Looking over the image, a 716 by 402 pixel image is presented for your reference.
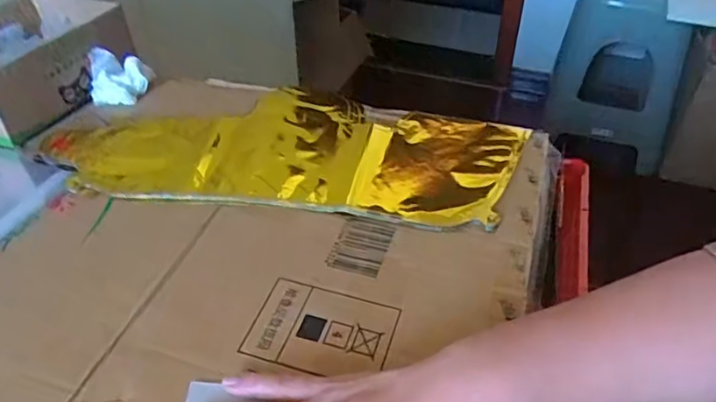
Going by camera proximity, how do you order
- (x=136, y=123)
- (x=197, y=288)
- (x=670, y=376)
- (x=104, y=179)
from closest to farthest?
(x=670, y=376) < (x=197, y=288) < (x=104, y=179) < (x=136, y=123)

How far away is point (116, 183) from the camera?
494 mm

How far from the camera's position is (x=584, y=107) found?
1883mm

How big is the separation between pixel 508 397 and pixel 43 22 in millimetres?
641

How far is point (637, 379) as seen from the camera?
295 millimetres

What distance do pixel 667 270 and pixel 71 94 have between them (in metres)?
0.556

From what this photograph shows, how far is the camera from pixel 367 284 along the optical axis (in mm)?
406

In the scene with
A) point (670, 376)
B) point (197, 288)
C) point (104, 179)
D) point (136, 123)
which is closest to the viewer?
point (670, 376)

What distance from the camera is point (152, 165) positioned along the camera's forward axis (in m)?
0.506

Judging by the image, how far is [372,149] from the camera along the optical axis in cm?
54.9

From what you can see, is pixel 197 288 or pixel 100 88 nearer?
pixel 197 288

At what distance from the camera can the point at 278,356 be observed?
36.1 centimetres

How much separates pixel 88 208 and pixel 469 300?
0.310 metres

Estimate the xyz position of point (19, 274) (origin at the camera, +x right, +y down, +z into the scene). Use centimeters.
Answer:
(-24.3, 5.3, 41.8)

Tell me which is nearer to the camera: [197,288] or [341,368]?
[341,368]

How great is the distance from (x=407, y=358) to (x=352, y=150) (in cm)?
24.4

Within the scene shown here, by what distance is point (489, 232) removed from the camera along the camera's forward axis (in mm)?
448

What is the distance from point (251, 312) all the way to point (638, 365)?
23.7 centimetres

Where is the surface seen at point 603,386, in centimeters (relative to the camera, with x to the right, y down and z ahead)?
(12.6, 9.5, 29.0)

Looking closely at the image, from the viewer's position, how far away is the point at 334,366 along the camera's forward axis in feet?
1.162

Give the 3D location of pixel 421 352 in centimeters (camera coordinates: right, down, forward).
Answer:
(4.1, 9.7, 36.5)

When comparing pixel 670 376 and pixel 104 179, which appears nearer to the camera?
pixel 670 376

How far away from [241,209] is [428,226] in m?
0.150
